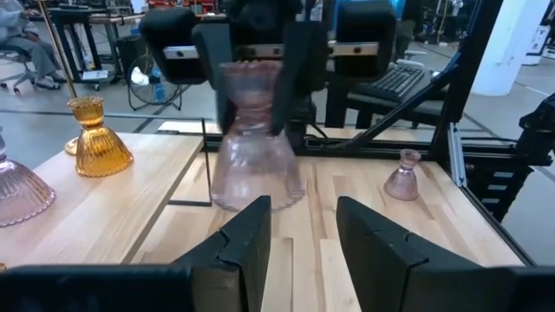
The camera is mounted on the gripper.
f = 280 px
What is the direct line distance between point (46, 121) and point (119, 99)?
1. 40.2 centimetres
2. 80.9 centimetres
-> 2
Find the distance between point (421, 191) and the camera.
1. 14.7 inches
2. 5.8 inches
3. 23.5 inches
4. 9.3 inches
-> 3
